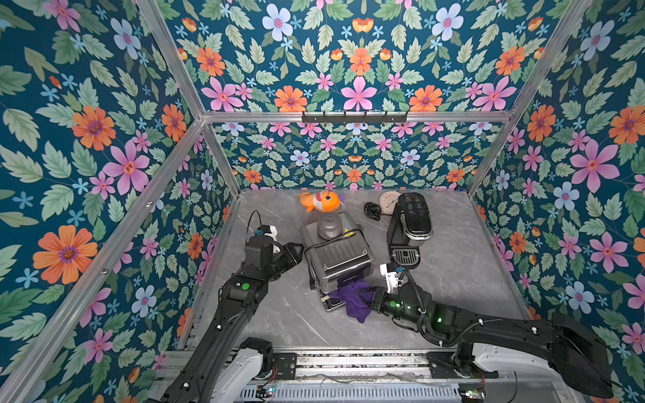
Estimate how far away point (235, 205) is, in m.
1.221
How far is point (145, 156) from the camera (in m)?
0.713
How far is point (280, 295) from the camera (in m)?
0.902
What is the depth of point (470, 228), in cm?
108.7
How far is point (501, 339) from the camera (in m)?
0.500
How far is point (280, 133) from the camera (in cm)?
102.1
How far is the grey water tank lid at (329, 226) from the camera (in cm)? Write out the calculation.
Real size ≈ 8.3 cm
Edge pixels: (329, 212), (329, 240)
Size in pixels = 240 - 212 = 28 px
Focal length ≈ 250 px
Distance from the camera = focal length × real size / size in pixels = 250 × 8.3 / 28 = 74.1 cm
